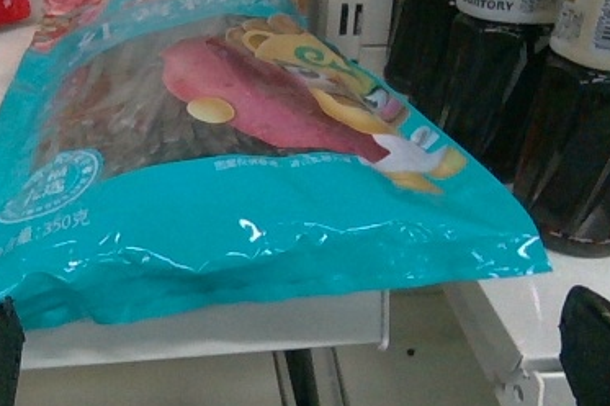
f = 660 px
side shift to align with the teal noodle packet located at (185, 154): 23mm to the left
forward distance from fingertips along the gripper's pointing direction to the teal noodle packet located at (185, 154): 139mm
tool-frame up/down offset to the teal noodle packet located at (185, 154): 43mm down
